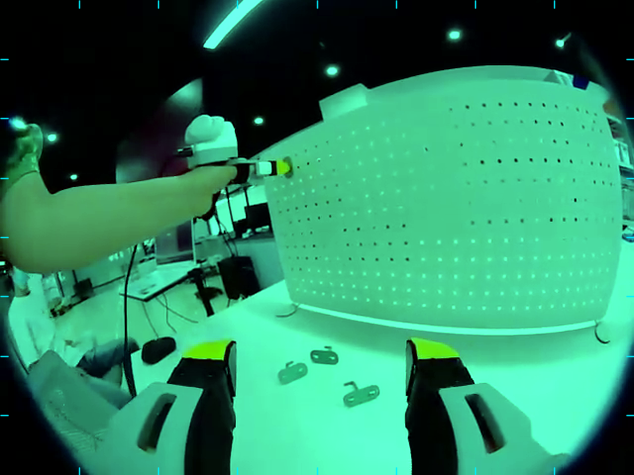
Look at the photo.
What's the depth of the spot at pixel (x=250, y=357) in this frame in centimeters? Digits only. 31.6
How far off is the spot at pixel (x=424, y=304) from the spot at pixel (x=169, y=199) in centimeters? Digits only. 39.4
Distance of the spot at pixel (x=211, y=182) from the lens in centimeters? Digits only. 24.3
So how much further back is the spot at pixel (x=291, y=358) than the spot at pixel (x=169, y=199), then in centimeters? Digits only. 9.6
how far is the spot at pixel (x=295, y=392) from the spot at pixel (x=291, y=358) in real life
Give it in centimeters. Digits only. 7.8
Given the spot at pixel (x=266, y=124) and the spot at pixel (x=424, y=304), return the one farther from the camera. spot at pixel (x=266, y=124)
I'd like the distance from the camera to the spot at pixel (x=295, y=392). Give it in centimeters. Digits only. 22.8
